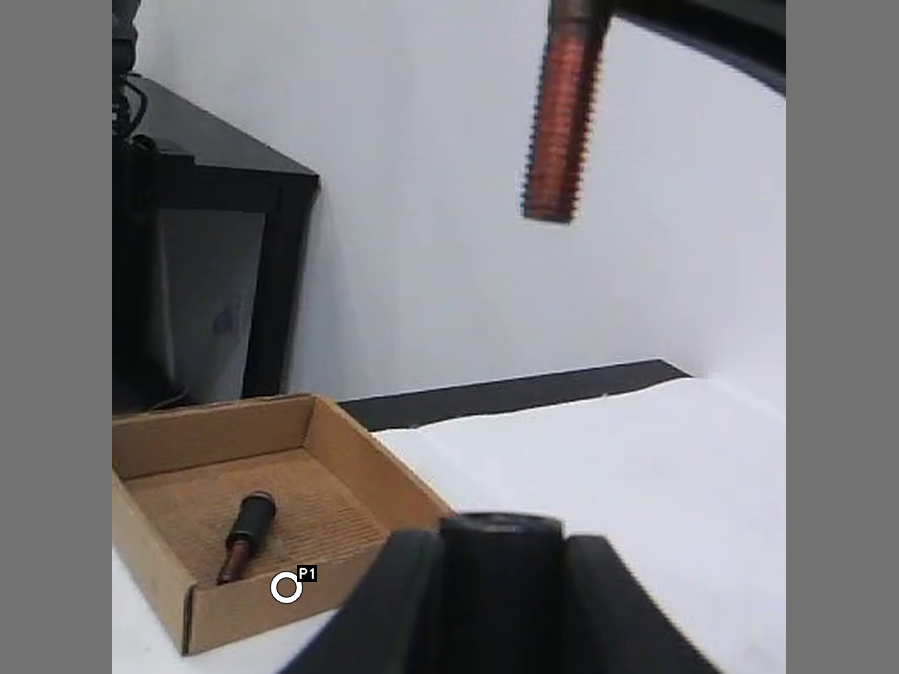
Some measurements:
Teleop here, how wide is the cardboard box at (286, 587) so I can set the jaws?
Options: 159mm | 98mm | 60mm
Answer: 159mm
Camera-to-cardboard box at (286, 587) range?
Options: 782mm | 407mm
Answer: 407mm
